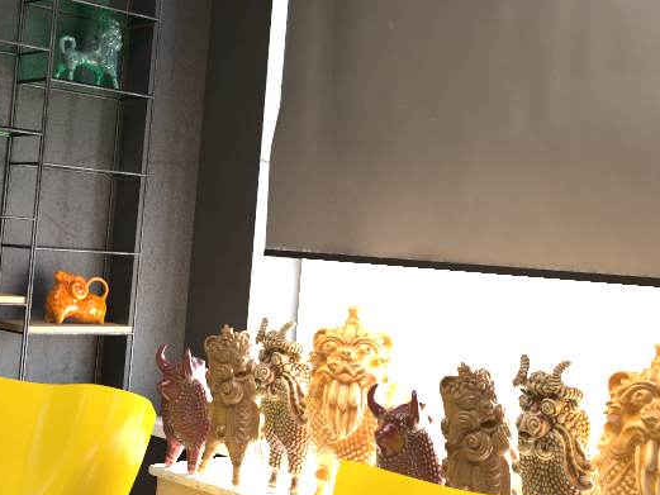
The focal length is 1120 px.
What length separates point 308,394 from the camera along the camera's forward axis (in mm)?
3473

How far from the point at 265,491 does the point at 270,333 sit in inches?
21.3

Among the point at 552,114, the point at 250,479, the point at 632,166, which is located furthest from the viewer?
the point at 250,479

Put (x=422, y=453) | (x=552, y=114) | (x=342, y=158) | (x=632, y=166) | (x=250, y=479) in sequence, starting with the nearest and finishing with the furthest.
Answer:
(x=422, y=453) < (x=632, y=166) < (x=552, y=114) < (x=250, y=479) < (x=342, y=158)

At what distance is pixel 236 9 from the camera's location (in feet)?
16.3

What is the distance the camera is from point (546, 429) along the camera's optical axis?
2869 mm

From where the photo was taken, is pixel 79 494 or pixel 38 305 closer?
pixel 79 494

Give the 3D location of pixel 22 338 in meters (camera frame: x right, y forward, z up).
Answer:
(-1.20, 4.49, -0.35)

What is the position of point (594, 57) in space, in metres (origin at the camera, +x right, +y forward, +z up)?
(0.86, 3.58, 0.62)

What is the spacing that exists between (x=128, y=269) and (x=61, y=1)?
1.17m

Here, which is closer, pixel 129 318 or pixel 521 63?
pixel 521 63

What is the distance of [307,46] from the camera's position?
15.1 ft

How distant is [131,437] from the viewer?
3479 mm

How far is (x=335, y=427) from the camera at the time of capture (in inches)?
132

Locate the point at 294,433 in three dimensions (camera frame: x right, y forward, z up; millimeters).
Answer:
(-111, 3655, -596)

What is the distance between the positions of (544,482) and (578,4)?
5.28 ft

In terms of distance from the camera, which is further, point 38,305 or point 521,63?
point 38,305

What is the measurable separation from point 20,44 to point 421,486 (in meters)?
2.77

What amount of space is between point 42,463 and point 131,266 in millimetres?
1582

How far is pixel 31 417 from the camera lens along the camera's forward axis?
3.53 meters

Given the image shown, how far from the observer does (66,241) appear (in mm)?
4888

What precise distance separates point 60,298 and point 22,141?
673 millimetres

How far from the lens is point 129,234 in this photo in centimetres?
494
